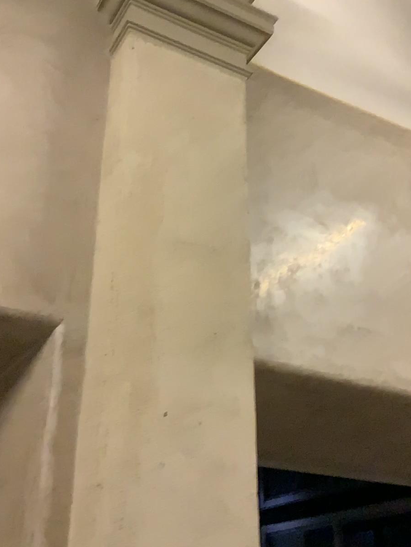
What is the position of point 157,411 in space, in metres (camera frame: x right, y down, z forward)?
(-0.14, 0.42, 2.23)

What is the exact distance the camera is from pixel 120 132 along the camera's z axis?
2579 millimetres

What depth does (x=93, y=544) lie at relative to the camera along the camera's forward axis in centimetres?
202

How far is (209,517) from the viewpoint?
2176 millimetres

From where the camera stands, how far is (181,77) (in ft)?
9.35

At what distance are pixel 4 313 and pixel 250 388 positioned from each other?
84cm

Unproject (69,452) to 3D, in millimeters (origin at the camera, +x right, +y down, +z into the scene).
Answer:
(-410, 539, 2221)

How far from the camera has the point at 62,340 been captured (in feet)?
7.78

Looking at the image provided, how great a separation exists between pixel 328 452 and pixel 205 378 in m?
1.22

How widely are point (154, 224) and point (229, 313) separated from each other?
0.40 m

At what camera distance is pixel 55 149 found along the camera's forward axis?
8.65 feet

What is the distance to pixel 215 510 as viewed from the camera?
86.4 inches

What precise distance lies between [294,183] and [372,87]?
99cm

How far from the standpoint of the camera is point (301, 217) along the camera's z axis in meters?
3.15

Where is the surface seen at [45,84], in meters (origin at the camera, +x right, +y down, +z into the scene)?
(-0.60, -0.71, 2.72)

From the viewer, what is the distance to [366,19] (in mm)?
4114

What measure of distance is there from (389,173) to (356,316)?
0.92 meters
